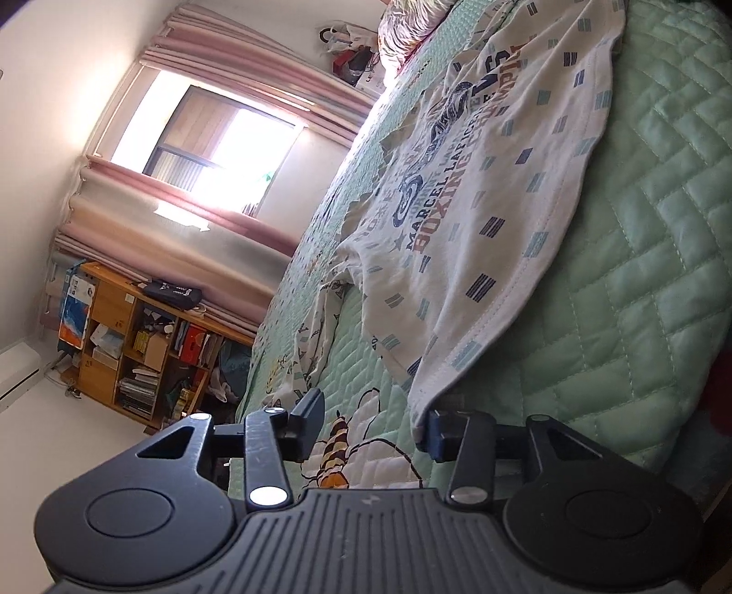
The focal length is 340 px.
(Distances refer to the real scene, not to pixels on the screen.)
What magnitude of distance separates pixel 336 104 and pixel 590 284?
267.3cm

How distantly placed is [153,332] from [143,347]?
15.0 centimetres

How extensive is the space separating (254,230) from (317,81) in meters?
1.258

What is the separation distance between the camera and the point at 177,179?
2.806m

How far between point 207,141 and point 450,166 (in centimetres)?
338.7

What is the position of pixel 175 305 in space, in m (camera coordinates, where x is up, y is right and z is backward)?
(0.074, -1.338, -2.080)

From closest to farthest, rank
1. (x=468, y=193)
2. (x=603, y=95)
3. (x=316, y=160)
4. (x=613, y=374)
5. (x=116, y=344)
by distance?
(x=613, y=374)
(x=603, y=95)
(x=468, y=193)
(x=116, y=344)
(x=316, y=160)

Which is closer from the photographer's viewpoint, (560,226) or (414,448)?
(560,226)

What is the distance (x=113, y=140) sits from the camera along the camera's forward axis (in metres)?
1.946

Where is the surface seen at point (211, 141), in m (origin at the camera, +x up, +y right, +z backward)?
(1.700, -1.552, -2.751)

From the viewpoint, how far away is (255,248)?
235.1 centimetres

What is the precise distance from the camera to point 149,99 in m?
2.035

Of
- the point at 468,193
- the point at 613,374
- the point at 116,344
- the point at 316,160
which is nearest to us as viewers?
the point at 613,374

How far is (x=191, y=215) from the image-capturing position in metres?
2.208

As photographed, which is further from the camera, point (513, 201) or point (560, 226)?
point (513, 201)

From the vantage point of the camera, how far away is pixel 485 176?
192mm

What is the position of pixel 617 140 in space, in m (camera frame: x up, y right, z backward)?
(0.078, 0.109, -0.106)

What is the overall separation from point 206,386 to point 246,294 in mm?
727

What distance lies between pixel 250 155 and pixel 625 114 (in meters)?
3.305

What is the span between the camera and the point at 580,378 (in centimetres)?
9.5

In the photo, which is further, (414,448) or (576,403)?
(414,448)

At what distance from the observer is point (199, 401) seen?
2.079 metres

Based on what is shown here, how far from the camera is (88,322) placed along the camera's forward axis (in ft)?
6.108
